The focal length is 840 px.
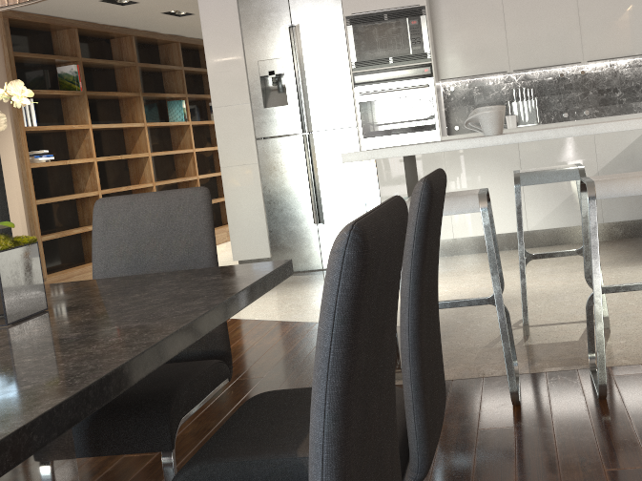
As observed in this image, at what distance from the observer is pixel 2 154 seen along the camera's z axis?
287 inches

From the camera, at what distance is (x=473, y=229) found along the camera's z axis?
6.84 m

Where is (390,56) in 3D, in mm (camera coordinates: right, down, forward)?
(571, -1508, 6808)

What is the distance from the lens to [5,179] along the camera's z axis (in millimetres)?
7293

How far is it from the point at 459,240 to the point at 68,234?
3558mm

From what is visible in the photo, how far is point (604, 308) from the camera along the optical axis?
3919 mm

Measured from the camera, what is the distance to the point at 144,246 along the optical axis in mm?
2569

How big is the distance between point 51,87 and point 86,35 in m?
0.80

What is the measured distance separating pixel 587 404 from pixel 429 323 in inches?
64.2

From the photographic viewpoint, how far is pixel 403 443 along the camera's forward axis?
168 centimetres

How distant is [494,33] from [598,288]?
4350 mm

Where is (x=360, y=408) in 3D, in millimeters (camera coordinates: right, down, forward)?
(42, 175, 886)

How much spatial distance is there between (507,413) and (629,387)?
0.49 metres

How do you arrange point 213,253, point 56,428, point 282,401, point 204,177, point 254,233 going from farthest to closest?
1. point 204,177
2. point 254,233
3. point 213,253
4. point 282,401
5. point 56,428

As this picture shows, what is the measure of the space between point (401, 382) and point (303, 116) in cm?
386

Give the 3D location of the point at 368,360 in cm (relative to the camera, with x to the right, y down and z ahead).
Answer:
(5, 13, 91)

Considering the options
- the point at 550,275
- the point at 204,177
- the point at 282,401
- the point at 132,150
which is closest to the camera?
the point at 282,401

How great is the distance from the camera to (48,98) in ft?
26.9

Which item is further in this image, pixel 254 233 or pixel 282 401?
pixel 254 233

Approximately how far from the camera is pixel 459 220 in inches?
270

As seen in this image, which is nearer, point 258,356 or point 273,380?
point 273,380

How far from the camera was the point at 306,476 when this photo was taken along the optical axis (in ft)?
5.18

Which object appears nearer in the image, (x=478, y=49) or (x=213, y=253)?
(x=213, y=253)
